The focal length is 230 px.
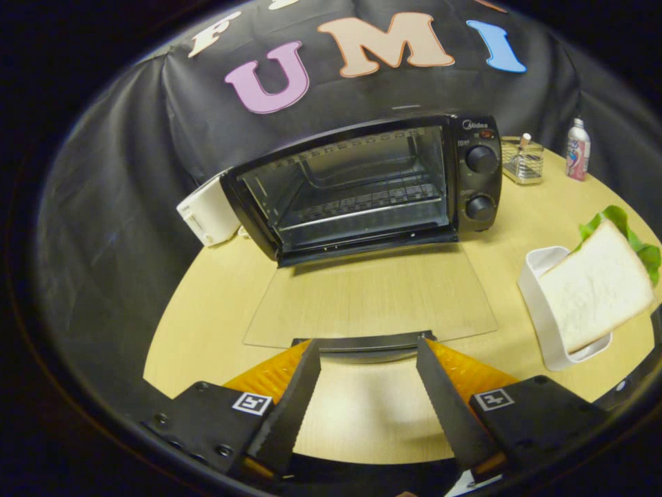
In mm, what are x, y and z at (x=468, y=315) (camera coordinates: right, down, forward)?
(146, 83, 201)

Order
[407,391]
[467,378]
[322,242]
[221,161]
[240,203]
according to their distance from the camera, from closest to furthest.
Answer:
[467,378] → [407,391] → [240,203] → [322,242] → [221,161]

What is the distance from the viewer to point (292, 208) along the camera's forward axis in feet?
1.193

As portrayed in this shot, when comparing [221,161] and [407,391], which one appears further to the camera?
[221,161]

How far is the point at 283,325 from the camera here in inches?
11.11

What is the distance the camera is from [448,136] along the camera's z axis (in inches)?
7.30

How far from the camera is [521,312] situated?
6.75 inches

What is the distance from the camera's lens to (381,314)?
0.807 ft

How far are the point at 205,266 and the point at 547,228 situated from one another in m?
0.715

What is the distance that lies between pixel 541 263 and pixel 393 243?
20.0 centimetres

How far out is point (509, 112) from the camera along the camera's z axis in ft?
1.405

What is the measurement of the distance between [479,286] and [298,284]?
0.819ft

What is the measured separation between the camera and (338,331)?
24.8 cm

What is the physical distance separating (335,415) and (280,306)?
0.614ft

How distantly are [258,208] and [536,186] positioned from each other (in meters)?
0.539

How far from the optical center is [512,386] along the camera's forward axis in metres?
0.051

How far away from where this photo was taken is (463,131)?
174 mm

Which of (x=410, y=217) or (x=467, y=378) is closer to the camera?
(x=467, y=378)

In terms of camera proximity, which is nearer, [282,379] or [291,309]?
[282,379]

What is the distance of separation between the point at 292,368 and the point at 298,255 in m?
0.240

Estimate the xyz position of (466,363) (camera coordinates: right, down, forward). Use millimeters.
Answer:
(69, 71, 89)

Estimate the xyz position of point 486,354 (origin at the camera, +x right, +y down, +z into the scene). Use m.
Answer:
(0.147, 0.120, 0.158)

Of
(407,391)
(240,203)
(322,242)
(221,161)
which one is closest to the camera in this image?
(407,391)
